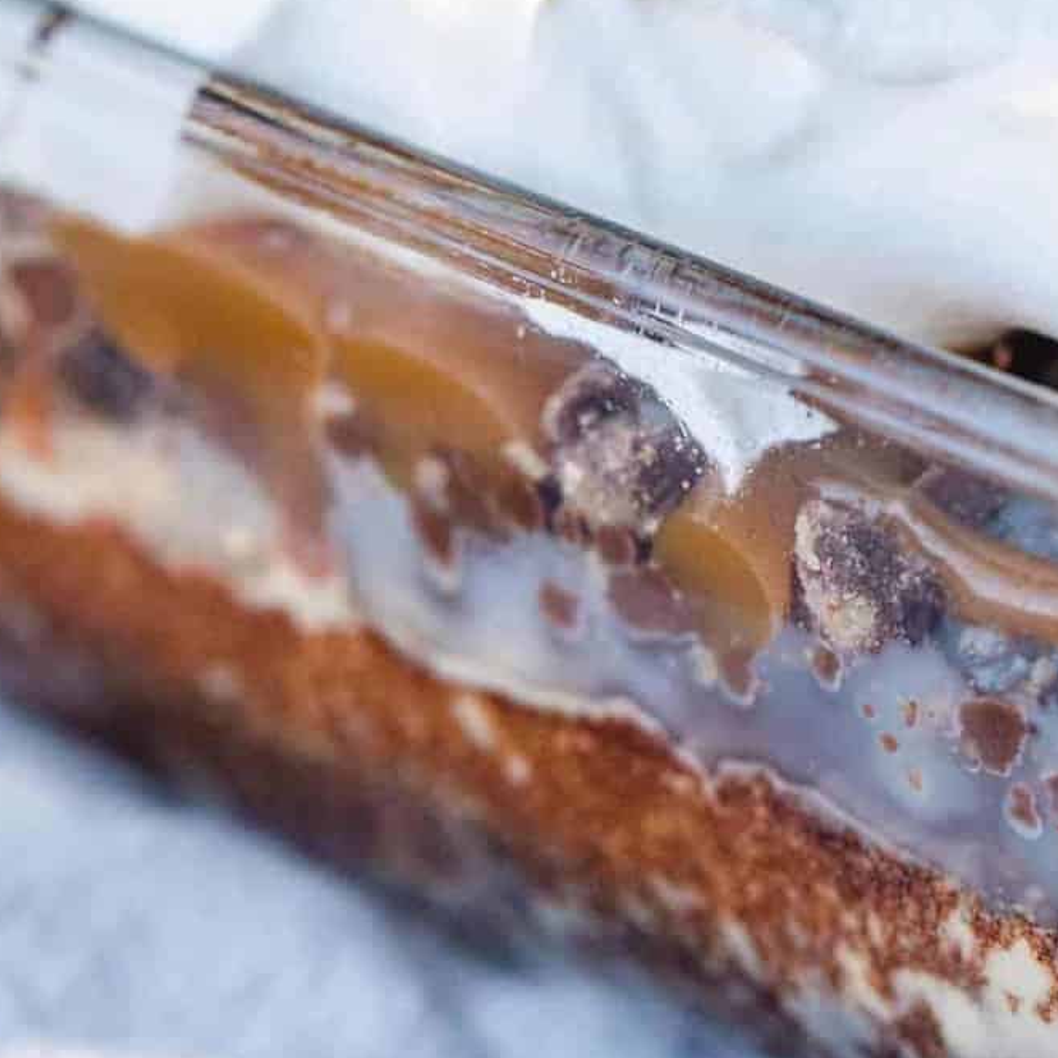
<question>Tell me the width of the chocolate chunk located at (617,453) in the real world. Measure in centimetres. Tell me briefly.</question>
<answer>The breadth of the chocolate chunk located at (617,453) is about 1.0 centimeters.</answer>
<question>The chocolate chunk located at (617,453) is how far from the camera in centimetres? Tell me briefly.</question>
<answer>The chocolate chunk located at (617,453) is at a depth of 35.4 centimeters.</answer>
